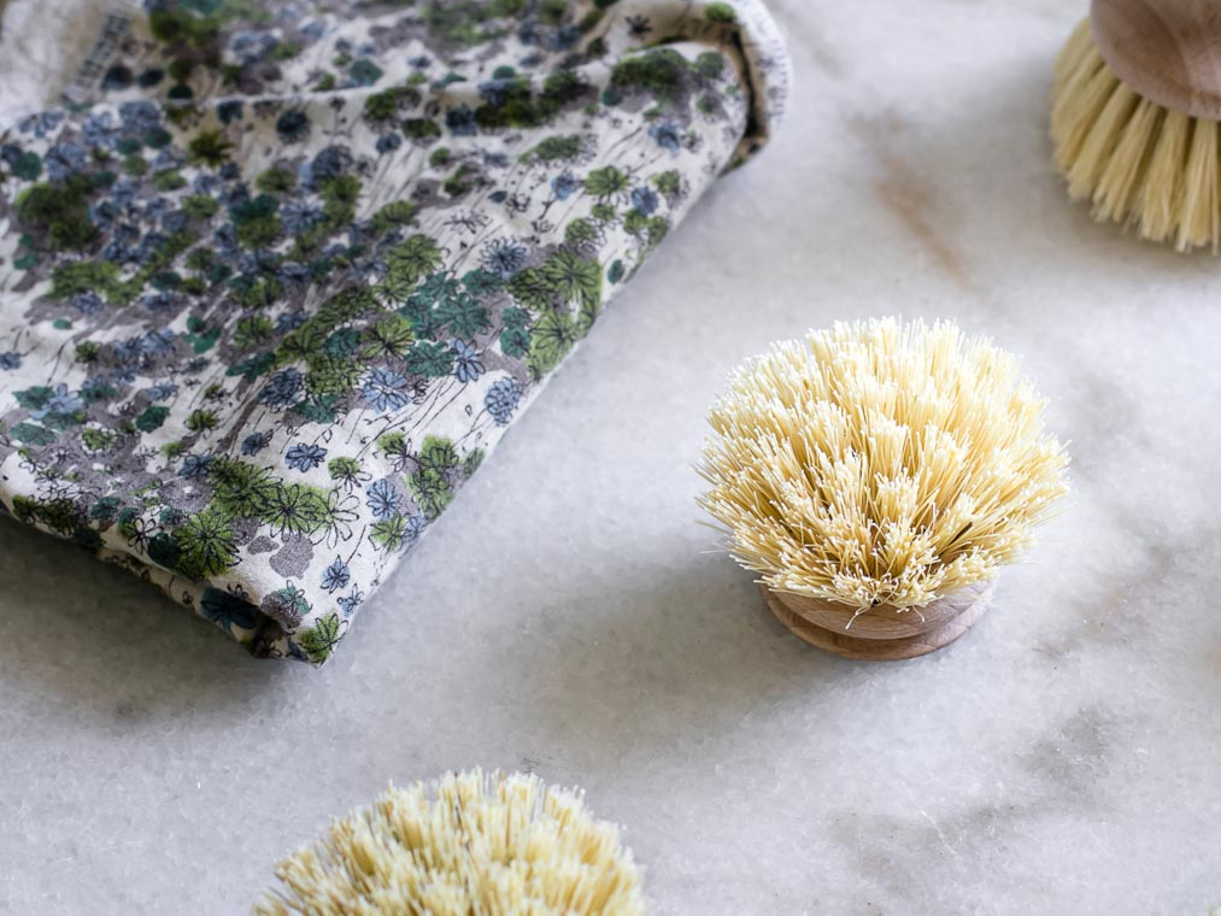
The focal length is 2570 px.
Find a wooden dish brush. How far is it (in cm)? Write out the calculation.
Pixel: (880, 480)
Opposite edges: (729, 533), (1042, 424)
Size in the image = sqrt((1042 - 729)^2 + (533 - 424)^2) = 331 px
Physical size: about 5.7 cm
Distance = focal length * physical size / size in the image = 2570 * 5.7 / 331 = 44.3 cm
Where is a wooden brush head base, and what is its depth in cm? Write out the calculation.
Pixel: (879, 624)
Opposite edges: (778, 620), (984, 614)
Size in the image = sqrt((984 - 778)^2 + (620 - 614)^2) = 206 px
Physical size: about 3.7 cm
Distance = focal length * physical size / size in the image = 2570 * 3.7 / 206 = 46.2 cm
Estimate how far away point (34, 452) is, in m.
0.471
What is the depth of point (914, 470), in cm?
44.7
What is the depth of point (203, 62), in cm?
54.1
